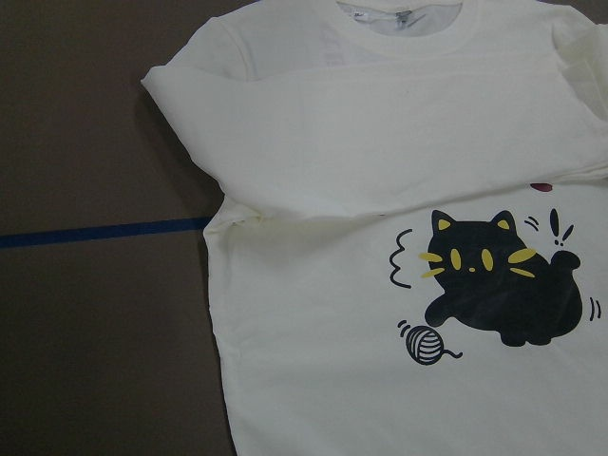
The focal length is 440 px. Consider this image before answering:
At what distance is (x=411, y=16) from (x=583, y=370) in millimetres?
382

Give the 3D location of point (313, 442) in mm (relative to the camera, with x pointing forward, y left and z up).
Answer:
(317, -7, -152)

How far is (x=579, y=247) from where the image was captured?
16.37 inches

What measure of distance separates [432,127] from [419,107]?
0.081 ft

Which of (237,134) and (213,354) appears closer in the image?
(213,354)

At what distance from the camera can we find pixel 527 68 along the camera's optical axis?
1.580ft

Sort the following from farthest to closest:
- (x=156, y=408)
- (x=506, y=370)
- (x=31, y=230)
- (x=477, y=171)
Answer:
(x=477, y=171)
(x=506, y=370)
(x=31, y=230)
(x=156, y=408)

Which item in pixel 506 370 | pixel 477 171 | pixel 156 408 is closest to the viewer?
pixel 156 408

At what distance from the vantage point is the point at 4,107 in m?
0.356

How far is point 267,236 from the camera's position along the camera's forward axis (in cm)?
35.8

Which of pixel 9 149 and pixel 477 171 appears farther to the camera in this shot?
pixel 477 171

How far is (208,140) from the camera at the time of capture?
0.373 meters

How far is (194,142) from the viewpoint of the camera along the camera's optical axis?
0.366 meters

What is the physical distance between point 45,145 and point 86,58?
0.090 meters

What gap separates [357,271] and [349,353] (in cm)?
6.6

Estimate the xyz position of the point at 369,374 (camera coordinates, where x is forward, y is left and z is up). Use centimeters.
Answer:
(34.0, -5.0, -11.1)

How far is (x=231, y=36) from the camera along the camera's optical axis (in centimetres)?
41.9

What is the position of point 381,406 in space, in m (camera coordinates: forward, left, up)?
(0.334, -0.058, -0.133)

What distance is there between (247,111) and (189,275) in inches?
6.14

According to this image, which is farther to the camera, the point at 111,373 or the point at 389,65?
the point at 389,65

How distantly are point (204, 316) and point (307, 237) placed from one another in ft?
0.334

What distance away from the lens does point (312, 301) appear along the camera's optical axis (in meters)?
0.347

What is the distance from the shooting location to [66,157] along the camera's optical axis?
1.155 feet
